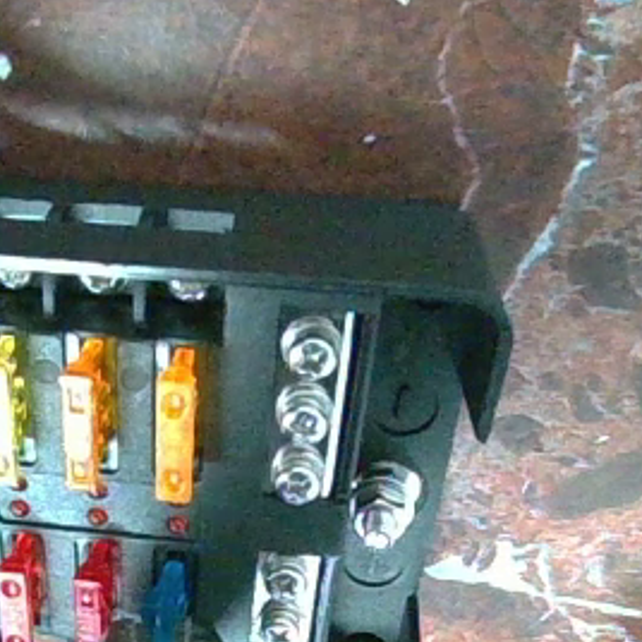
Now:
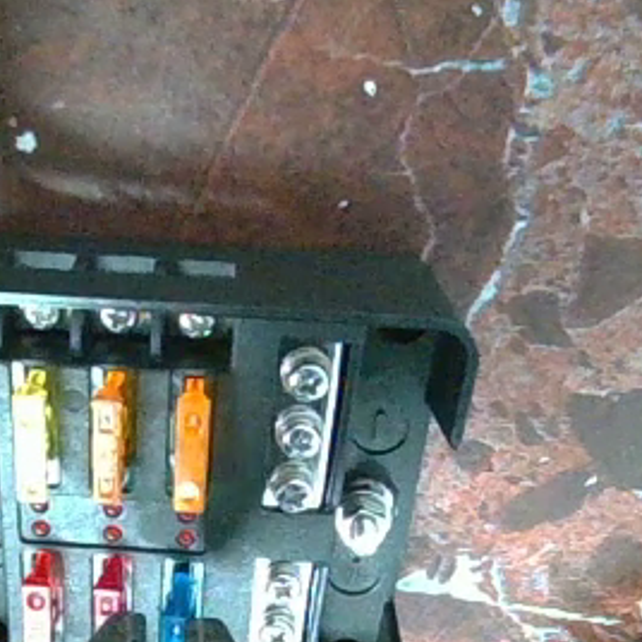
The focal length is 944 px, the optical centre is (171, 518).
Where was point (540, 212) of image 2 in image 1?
[609, 147]
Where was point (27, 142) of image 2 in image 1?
[1, 67]
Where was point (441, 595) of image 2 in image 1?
[479, 584]
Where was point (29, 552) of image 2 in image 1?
[8, 532]
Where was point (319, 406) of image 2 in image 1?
[327, 384]
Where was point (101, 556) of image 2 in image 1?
[85, 541]
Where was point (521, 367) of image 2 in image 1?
[579, 333]
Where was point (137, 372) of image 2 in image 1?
[117, 341]
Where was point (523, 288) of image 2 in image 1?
[585, 240]
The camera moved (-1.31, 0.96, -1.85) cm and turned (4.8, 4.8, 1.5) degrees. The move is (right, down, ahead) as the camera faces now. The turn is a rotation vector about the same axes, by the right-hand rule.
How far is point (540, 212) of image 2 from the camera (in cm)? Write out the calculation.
In image 1: (609, 147)
Lens distortion: small
Corrected for the turn = (609, 147) rotated by (-4.8, -4.8, -1.5) degrees = (497, 237)
Parallax in x = 497 - 540 = -43 px
Pixels from centre = 497 - 171 = 326 px
Depth = (focal length * move right - pixels from centre * move ahead) / parallax = (944 * (-1.31) - 326 * (-1.85)) / (-43) = (-1236.64 - (-603.1)) / (-43) = -633.54 / (-43) = 14.7 cm
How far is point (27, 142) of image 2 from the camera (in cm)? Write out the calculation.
In image 1: (1, 67)
Lens distortion: small
Corrected for the turn = (1, 67) rotated by (-4.8, -4.8, -1.5) degrees = (-85, 159)
Parallax in x = -85 - 27 = -112 px
Pixels from centre = -85 - 171 = -256 px
Depth = (focal length * move right - pixels from centre * move ahead) / parallax = (944 * (-1.31) - (-256) * (-1.85)) / (-112) = (-1236.64 - 473.6) / (-112) = -1710.24 / (-112) = 15.3 cm
